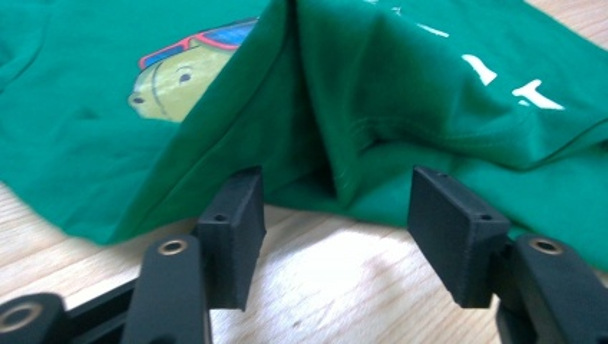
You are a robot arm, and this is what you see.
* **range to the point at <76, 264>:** 4.2 inches
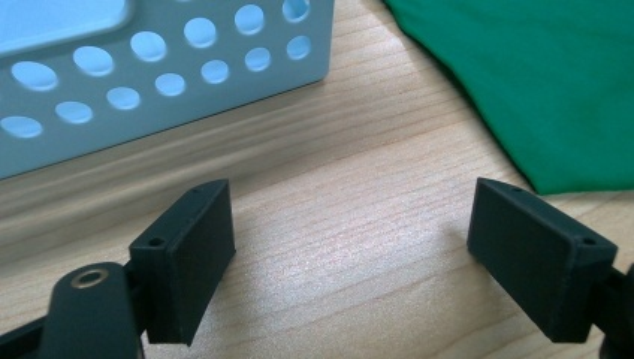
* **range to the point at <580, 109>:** 5.0 inches
